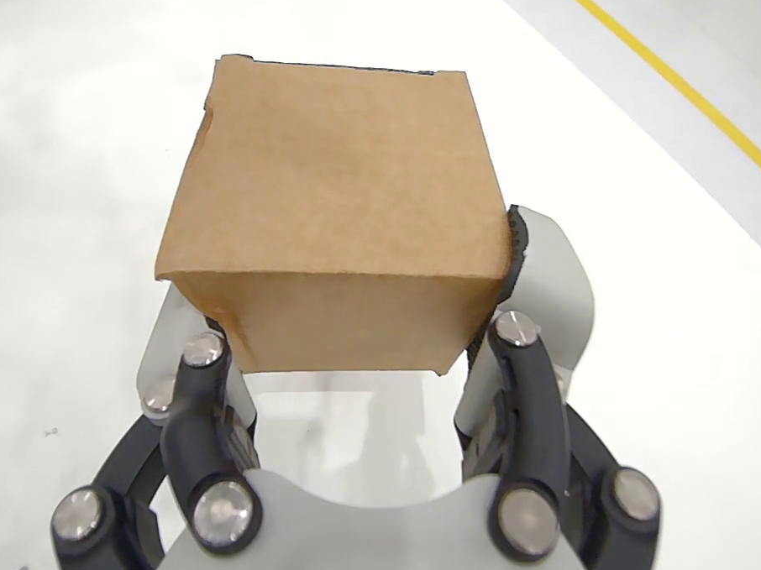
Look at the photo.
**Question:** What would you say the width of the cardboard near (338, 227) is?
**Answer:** Probably around 0.080 meters.

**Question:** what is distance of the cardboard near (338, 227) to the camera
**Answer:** The depth is 0.095 meters.

